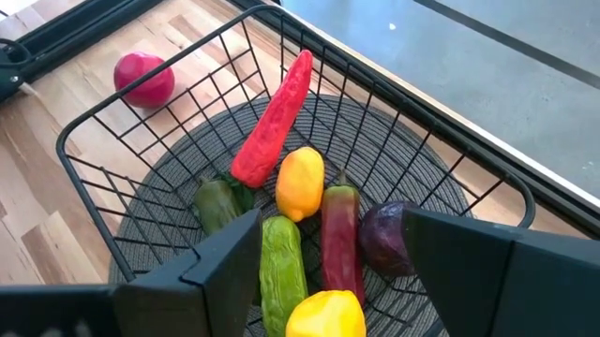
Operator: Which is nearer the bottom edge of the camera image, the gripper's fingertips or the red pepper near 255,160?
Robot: the gripper's fingertips
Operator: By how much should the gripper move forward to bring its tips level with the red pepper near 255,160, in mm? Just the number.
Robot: 189
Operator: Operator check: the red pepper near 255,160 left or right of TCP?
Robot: left
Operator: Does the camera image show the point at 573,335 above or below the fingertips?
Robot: below
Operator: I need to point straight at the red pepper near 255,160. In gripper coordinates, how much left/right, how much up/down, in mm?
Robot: 61 to the left, then 42 down
